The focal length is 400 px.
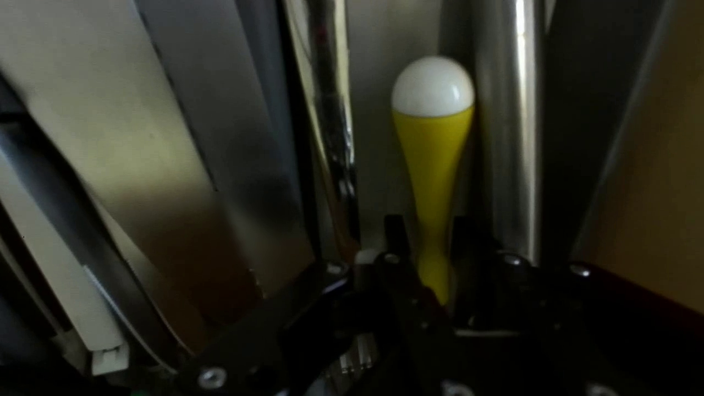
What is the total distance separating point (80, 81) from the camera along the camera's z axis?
4.05 inches

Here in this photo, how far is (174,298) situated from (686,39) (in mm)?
191

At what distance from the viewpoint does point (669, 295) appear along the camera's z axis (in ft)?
0.476

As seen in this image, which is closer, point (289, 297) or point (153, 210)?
point (289, 297)

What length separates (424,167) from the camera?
0.472ft

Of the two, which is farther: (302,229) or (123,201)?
(302,229)

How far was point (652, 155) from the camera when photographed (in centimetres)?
13.9

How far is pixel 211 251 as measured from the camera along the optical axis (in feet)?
0.474

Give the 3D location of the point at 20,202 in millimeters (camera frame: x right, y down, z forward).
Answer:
(-102, 1, 123)

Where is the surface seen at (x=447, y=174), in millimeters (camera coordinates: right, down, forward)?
(34, -9, 146)

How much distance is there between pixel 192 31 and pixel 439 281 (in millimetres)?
135

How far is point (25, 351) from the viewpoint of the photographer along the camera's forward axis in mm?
155

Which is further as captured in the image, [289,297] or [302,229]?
[302,229]

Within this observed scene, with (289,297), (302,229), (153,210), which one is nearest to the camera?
(289,297)

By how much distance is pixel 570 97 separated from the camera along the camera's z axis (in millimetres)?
138

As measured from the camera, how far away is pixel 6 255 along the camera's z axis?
0.429 ft

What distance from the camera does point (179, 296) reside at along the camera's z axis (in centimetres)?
15.2

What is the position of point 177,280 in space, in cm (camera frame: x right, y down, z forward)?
(-6.5, 2.9, 14.8)

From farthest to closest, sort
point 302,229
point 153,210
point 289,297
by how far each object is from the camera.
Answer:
1. point 302,229
2. point 153,210
3. point 289,297

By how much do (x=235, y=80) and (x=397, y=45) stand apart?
2.15 inches

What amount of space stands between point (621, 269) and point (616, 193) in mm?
32
